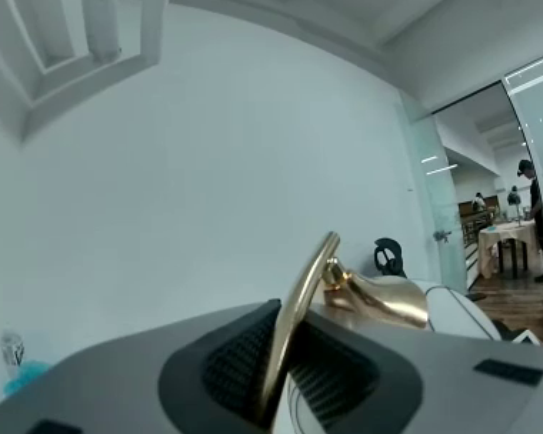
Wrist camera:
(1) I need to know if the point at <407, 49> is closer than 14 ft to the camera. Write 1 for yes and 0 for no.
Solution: 1
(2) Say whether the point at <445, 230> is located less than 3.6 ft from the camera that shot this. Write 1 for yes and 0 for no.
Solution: 0
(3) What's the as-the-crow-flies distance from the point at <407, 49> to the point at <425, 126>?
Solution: around 3.8 ft
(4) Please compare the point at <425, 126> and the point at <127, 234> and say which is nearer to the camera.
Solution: the point at <127, 234>
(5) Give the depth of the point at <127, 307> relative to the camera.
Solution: around 2.1 ft
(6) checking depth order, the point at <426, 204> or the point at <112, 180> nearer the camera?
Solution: the point at <112, 180>
